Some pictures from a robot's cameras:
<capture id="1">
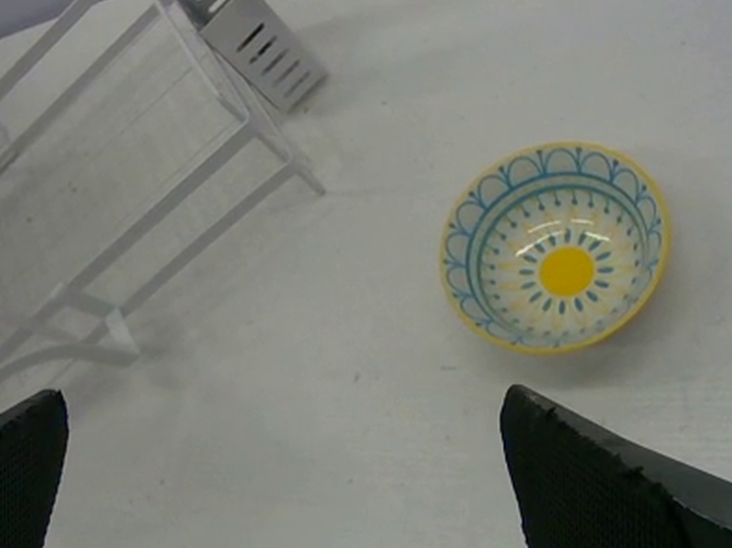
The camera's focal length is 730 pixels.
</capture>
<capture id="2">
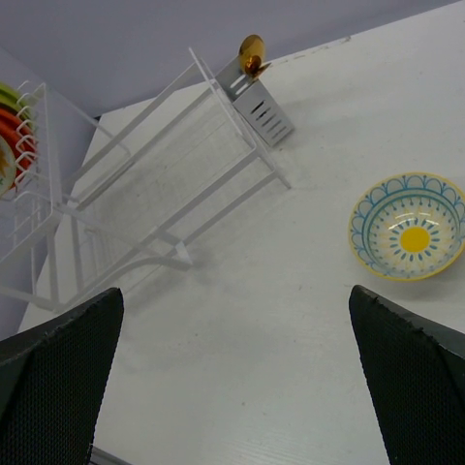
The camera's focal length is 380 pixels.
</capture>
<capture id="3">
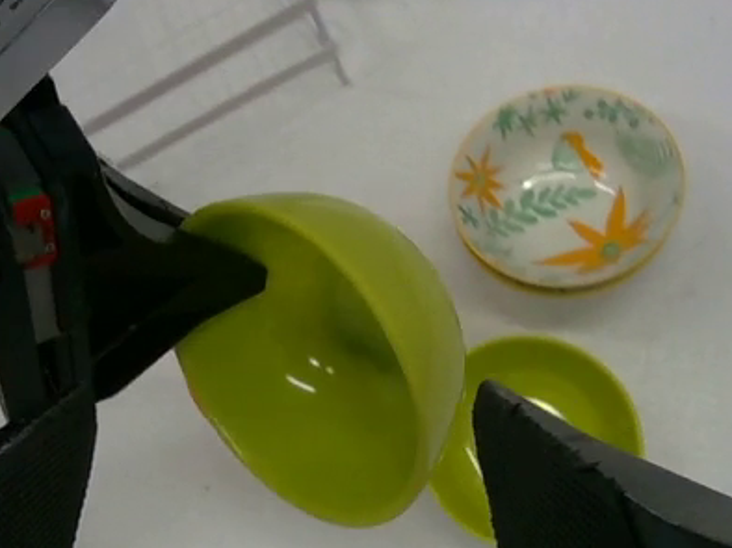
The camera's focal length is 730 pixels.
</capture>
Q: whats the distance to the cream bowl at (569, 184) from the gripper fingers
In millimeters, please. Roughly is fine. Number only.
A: 340
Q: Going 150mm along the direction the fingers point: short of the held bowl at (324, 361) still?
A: no
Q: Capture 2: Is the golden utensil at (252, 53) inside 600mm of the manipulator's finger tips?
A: yes
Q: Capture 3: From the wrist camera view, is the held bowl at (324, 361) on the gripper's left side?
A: no
